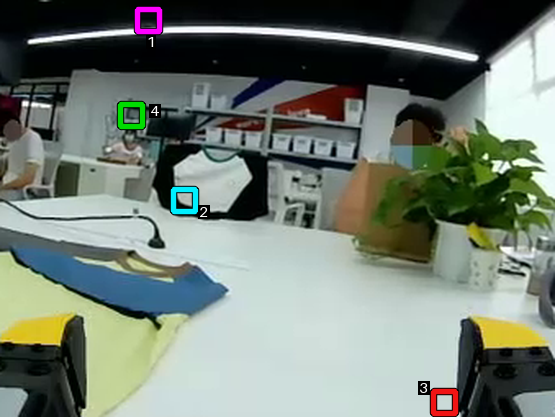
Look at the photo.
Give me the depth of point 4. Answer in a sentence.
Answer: It's 18.1 feet away.
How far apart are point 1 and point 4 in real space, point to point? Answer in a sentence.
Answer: I get 7.3 feet.
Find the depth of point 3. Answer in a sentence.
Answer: Its depth is about 0.9 feet.
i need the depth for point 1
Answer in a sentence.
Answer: I'd estimate 12.0 feet.
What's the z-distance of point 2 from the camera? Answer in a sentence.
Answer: Point 2 sits about 4.3 feet away.
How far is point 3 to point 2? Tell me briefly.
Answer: Close to 3.9 feet.
